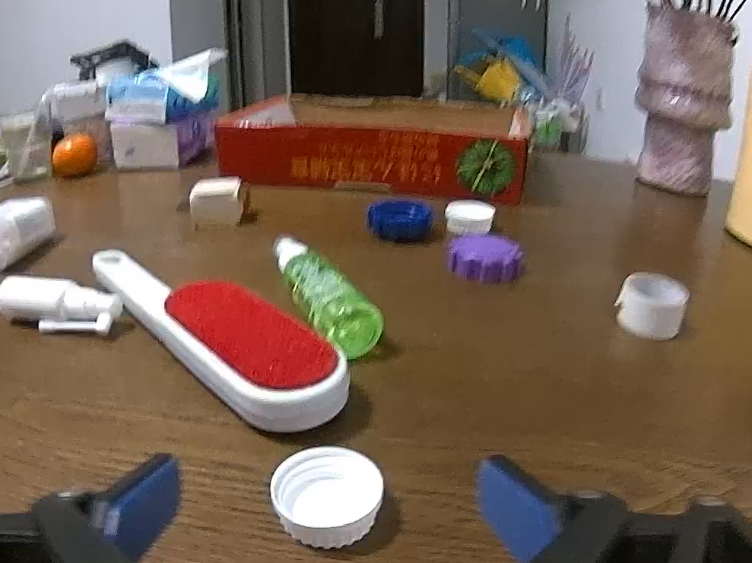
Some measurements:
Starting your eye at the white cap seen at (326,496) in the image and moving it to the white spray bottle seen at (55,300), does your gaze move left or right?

Left.

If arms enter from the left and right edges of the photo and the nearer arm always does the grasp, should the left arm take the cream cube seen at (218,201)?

Yes.

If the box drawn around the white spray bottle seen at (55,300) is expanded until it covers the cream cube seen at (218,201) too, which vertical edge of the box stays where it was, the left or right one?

Left.

